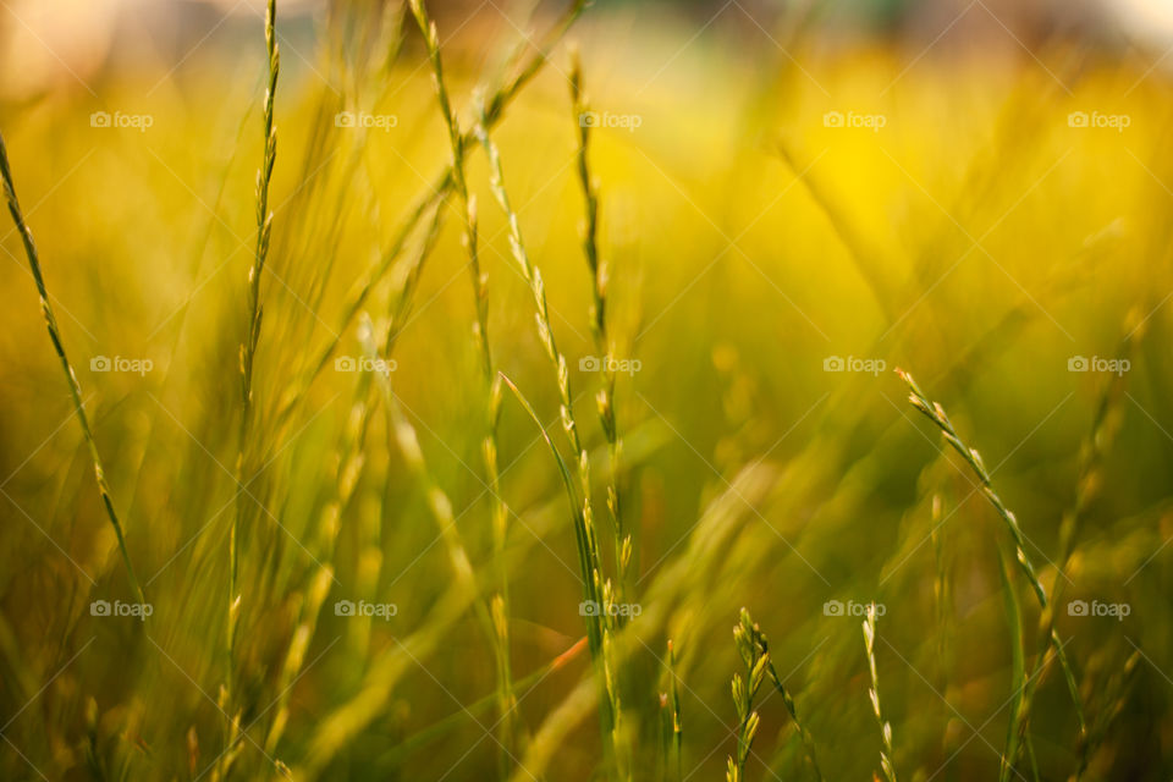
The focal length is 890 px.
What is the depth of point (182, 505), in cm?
32.7
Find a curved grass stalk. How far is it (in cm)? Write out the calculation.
Location: (576, 447)
Endpoints: (483, 105), (629, 770)
Size in pixels = √((629 - 483)² + (770 - 105)²) = 681 px
Actual size ≈ 19.0 cm
Depth = focal length · actual size / size in pixels = 890 · 19.0 / 681 = 24.8 cm
